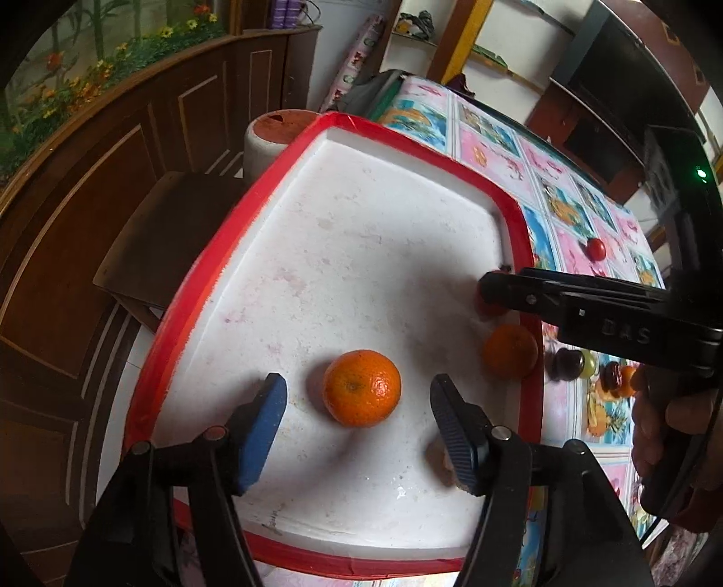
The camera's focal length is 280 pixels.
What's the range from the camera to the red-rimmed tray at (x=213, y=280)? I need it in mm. 128 mm
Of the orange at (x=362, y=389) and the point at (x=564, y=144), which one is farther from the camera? The point at (x=564, y=144)
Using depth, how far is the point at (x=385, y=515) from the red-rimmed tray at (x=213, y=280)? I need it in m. 0.150 m
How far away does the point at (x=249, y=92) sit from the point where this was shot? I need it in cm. 90.5 cm
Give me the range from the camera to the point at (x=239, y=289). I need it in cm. 14.5 cm
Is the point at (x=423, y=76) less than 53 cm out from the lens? Nope
